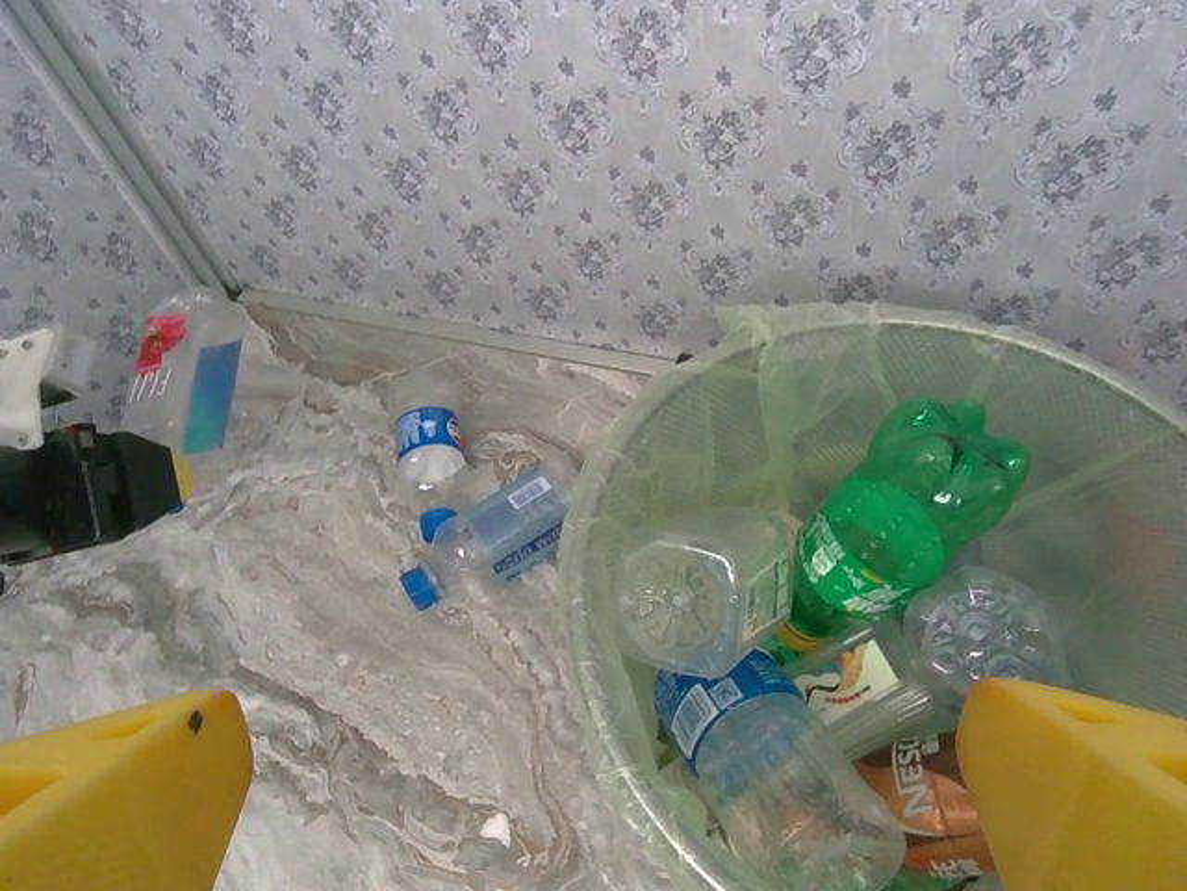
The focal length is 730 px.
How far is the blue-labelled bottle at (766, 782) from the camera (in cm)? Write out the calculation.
True size ≈ 6.2 cm
Opposite edges: (718, 819), (831, 735)
Size in the image = sqrt((831 - 718)^2 + (819 - 735)^2) = 141 px
Distance from the camera = focal length * true size / size in the image = 730 * 6.2 / 141 = 32.1 cm
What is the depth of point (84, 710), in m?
0.562
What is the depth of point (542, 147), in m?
0.587
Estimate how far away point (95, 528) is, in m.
0.382
